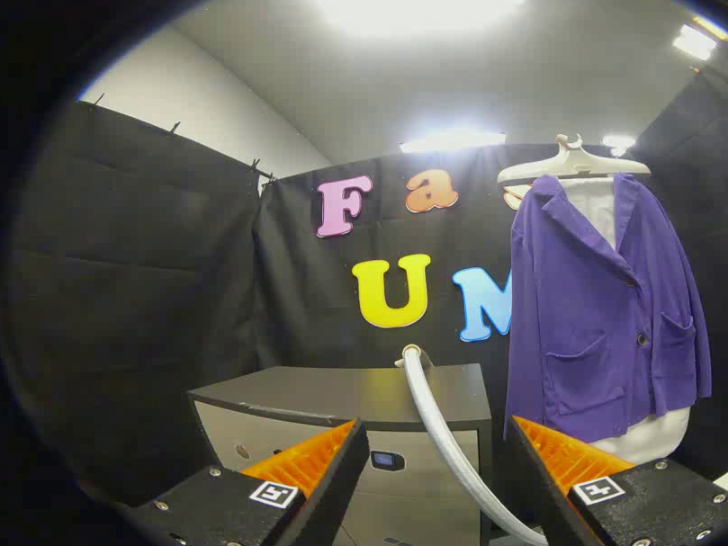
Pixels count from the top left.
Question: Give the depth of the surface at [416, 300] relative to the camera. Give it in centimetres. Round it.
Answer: 109

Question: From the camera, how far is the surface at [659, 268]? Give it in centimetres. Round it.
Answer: 34

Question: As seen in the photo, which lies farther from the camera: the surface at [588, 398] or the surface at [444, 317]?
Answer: surface at [444, 317]

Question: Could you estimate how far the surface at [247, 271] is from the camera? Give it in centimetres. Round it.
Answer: 124

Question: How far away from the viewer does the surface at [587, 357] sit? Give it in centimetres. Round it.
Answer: 37

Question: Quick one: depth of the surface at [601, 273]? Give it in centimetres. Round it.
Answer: 40

